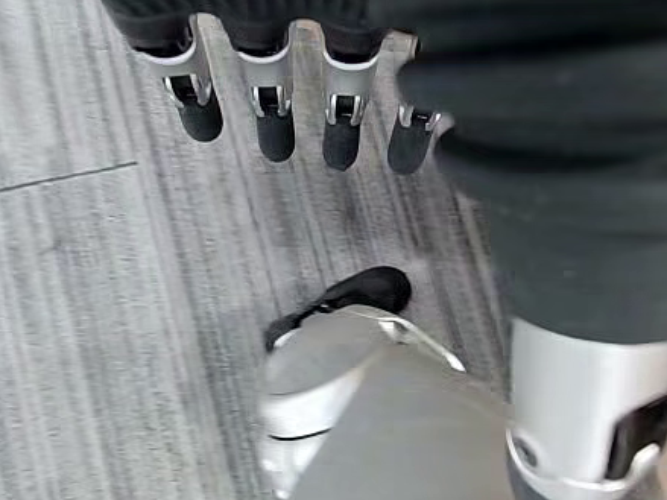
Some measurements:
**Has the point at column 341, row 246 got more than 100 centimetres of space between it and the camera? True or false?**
false

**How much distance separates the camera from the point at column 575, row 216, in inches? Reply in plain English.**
The camera sees the point at column 575, row 216 at a depth of 2.7 inches.

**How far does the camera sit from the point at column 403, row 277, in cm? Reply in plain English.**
Measured from the camera, the point at column 403, row 277 is 57.0 centimetres away.

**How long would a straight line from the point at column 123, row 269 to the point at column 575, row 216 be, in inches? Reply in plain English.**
The distance of the point at column 123, row 269 from the point at column 575, row 216 is about 21.2 inches.

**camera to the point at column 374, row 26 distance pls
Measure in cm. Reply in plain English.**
The point at column 374, row 26 appears at a camera distance of 8.1 centimetres.

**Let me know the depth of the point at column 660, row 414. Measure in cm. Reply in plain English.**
The point at column 660, row 414 appears at a camera distance of 8.2 centimetres.

